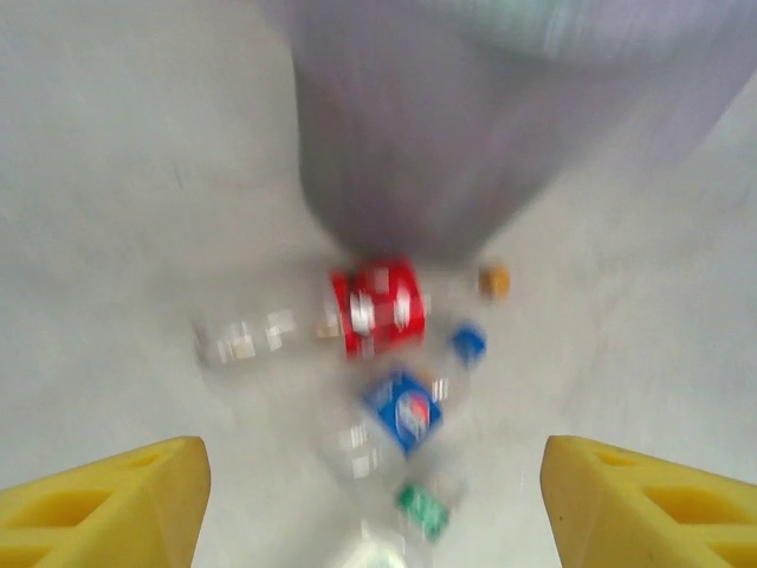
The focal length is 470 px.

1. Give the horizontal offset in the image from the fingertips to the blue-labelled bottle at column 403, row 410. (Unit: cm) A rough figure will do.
right: 2
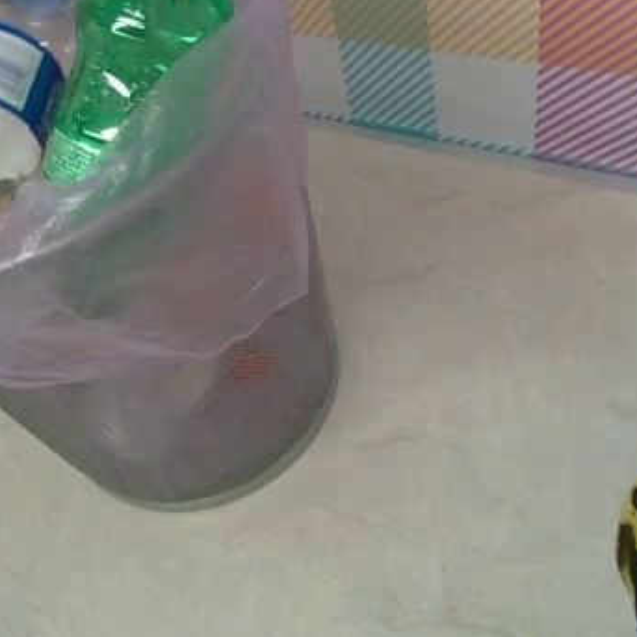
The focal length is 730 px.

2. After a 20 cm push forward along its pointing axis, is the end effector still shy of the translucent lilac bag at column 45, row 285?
No.
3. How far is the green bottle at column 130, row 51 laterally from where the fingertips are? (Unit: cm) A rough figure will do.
left: 4
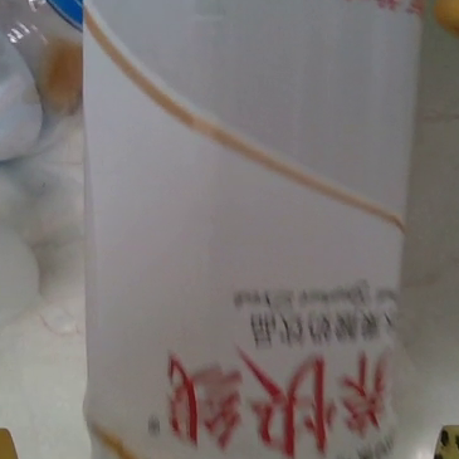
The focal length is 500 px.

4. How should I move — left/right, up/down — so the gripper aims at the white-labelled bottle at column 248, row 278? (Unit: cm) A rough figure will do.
right: 0 / up: 4
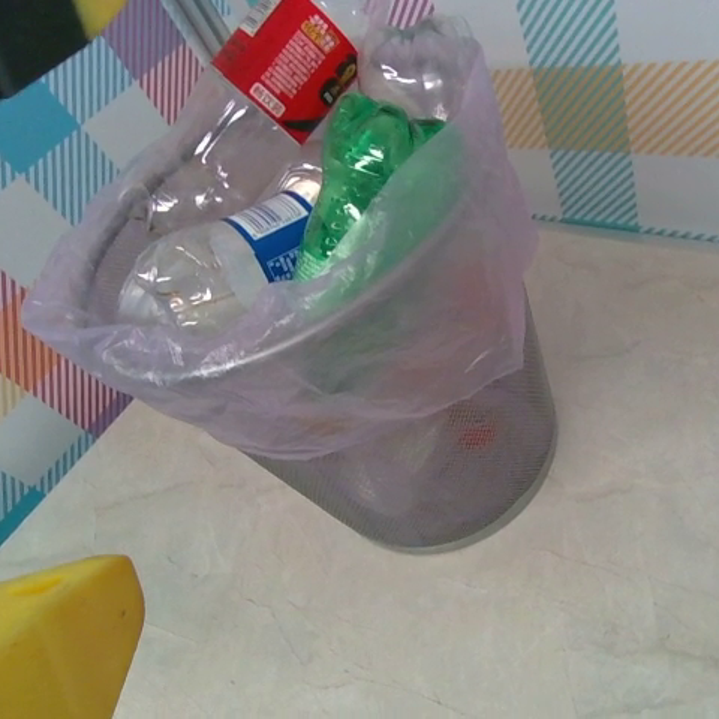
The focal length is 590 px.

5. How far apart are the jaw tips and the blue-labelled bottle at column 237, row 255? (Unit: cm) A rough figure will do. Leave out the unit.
23
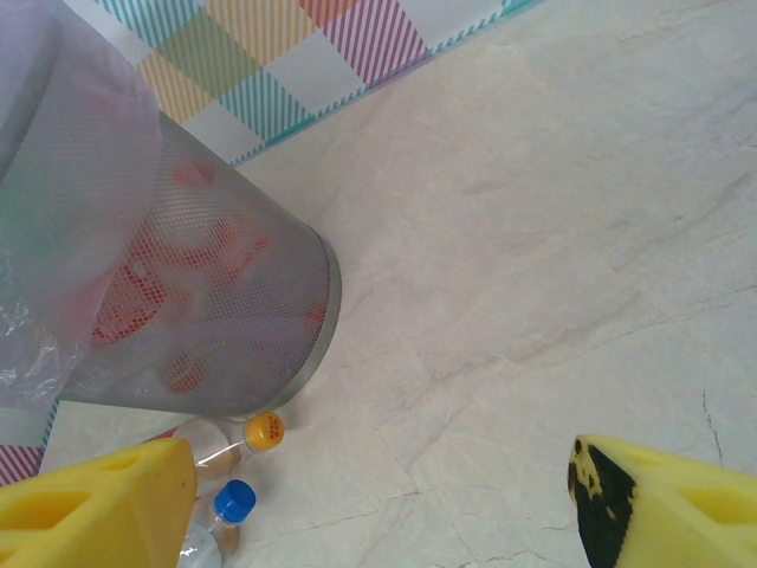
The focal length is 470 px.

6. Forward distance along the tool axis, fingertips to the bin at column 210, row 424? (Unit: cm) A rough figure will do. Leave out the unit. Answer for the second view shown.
25
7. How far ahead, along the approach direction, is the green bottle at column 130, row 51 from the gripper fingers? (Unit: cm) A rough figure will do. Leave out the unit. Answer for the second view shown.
20
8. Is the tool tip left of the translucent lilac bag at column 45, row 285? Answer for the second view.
No.
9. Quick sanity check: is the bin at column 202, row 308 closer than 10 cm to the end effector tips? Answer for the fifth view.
No.
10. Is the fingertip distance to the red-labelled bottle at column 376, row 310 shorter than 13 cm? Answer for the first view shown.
No.
